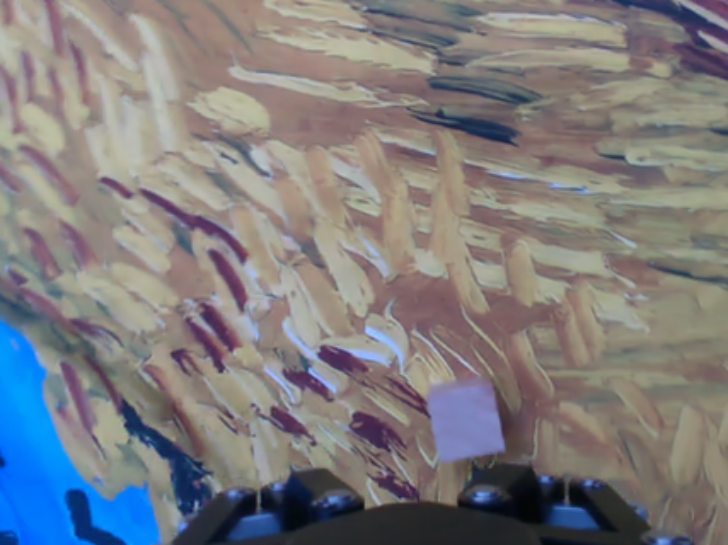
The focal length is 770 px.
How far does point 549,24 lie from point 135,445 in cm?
28.3

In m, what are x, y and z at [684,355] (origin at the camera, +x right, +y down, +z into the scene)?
(0.152, 0.039, 0.355)

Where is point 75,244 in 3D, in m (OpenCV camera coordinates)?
(-0.138, -0.014, 0.385)

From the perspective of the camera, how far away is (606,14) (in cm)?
35.5

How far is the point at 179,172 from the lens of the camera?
379 millimetres

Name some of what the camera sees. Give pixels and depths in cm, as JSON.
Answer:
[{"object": "painted cloth", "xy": [590, 220], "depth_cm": 35.9}, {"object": "tiny pale tan cube", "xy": [464, 419], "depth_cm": 34.0}]

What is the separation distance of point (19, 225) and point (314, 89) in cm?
15.7

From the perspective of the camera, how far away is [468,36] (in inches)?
14.23

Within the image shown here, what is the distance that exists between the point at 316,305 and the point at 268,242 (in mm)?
38

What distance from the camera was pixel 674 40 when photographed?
0.352m

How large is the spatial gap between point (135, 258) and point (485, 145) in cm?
17.6

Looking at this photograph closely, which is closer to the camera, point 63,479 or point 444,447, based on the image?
point 444,447

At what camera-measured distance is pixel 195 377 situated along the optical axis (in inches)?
14.92

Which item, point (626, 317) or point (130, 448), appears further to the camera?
point (130, 448)

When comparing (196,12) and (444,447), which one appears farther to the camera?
(196,12)

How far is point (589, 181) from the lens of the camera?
358mm

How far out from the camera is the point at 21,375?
38.9cm

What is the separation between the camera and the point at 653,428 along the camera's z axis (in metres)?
0.358
